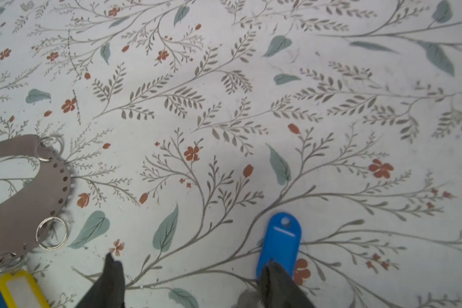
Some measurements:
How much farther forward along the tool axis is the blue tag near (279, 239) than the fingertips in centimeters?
5.4cm.
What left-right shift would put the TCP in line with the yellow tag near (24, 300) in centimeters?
11.6cm left.
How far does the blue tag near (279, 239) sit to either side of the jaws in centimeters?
5.7cm right.
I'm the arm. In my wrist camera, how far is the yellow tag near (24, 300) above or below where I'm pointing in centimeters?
8.1cm down.
